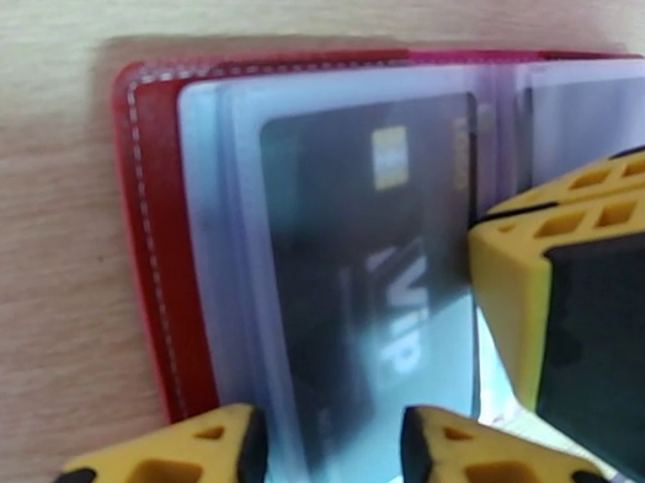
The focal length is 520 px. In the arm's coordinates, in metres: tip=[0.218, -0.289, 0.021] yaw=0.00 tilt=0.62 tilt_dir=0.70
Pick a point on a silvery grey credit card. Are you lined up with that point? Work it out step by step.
Silvery grey credit card: pixel (369, 186)
Going straight down, the gripper lands at: (322, 413)
Gap right in the image ≈ 0.009 m
Gap up in the image ≈ 0.046 m
Image right, in the arm's axes = (cos(yaw), sin(yaw)) = (cos(0.00), sin(0.00)) = (1.000, 0.000)
Image up, in the arm's axes = (-sin(yaw), cos(yaw)) = (0.000, 1.000)
Move = gap right · image right + gap up · image up = 0.009 · (1.000, 0.000) + 0.046 · (0.000, 1.000) = (0.009, 0.046) m
Goal = tip + move = (0.218, -0.289) + (0.009, 0.046) = (0.227, -0.243) m
Length of the move = √(0.009² + 0.046²) = 0.047 m
Lined up (within 0.02 m)? 0.047 ≥ 0.02, so no
